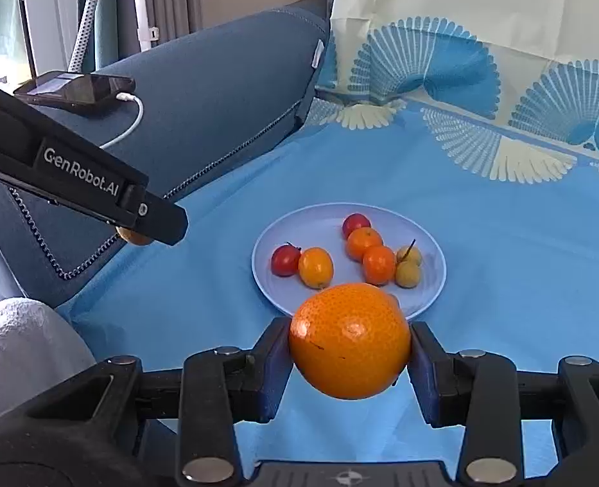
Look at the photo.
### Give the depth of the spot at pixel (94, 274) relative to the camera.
approximately 456 millimeters

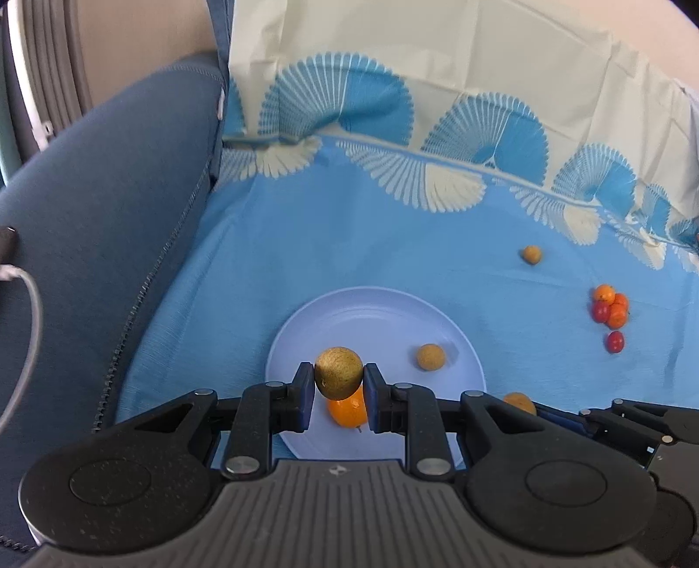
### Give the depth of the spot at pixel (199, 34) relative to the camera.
approximately 486 millimeters

